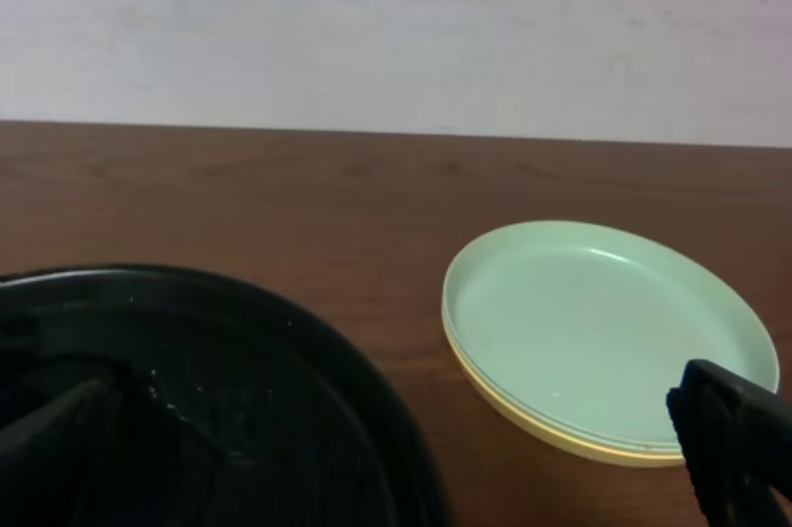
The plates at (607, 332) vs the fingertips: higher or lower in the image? higher
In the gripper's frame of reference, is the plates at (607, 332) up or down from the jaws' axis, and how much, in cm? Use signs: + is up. -14.6
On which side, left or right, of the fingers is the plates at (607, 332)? right
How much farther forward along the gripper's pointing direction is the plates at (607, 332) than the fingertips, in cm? 22.0
